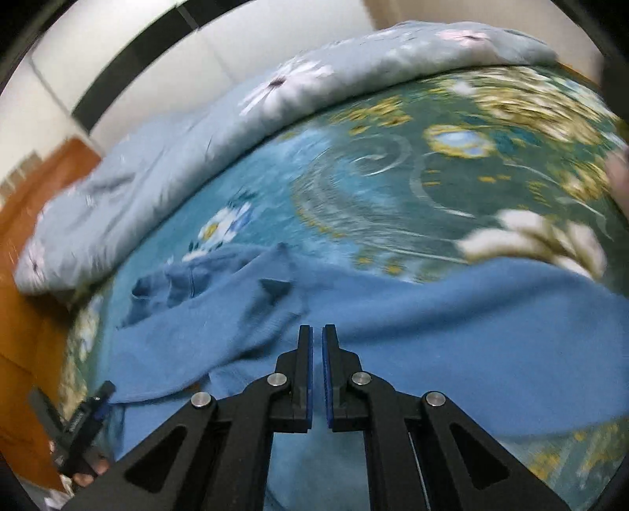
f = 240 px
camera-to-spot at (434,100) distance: 26.1 centimetres
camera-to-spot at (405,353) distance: 12.6 centimetres
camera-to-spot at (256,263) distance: 19.2 centimetres
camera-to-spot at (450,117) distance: 22.8 centimetres
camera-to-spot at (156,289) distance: 26.6 centimetres
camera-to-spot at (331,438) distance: 12.1 centimetres
